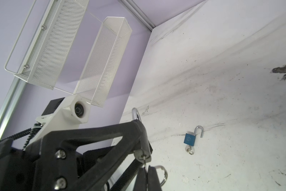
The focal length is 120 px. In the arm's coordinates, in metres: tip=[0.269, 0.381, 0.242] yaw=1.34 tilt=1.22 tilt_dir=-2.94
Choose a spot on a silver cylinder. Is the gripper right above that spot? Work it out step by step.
Silver cylinder: pixel (142, 154)
Spot straight below the gripper: (237, 179)
Gap right in the picture ≈ -0.003 m
Gap up in the picture ≈ 0.014 m
Picture right, in the arm's axes = (cos(yaw), sin(yaw)) = (cos(1.34), sin(1.34)) = (0.229, 0.973)
Picture up, in the arm's axes = (-sin(yaw), cos(yaw)) = (-0.973, 0.229)
Move = gap right * picture right + gap up * picture up = -0.003 * (0.229, 0.973) + 0.014 * (-0.973, 0.229) = (-0.014, 0.000) m
Target = tip + move = (0.269, 0.381) + (-0.014, 0.000) = (0.255, 0.381) m
Length of the move = sqrt((-0.014)^2 + 0.000^2) = 0.014 m
Lined up (within 0.02 m)? 0.014 < 0.02, so yes
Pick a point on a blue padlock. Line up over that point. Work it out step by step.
Blue padlock: pixel (190, 138)
Spot straight below the gripper: (237, 179)
Gap right in the picture ≈ -0.069 m
Gap up in the picture ≈ 0.083 m
Picture right, in the arm's axes = (cos(yaw), sin(yaw)) = (cos(1.34), sin(1.34)) = (0.229, 0.973)
Picture up, in the arm's axes = (-sin(yaw), cos(yaw)) = (-0.973, 0.229)
Move = gap right * picture right + gap up * picture up = -0.069 * (0.229, 0.973) + 0.083 * (-0.973, 0.229) = (-0.097, -0.048) m
Target = tip + move = (0.269, 0.381) + (-0.097, -0.048) = (0.172, 0.333) m
Length of the move = sqrt((-0.097)^2 + (-0.048)^2) = 0.108 m
Lined up before moving (within 0.02 m)? 0.108 >= 0.02, so no
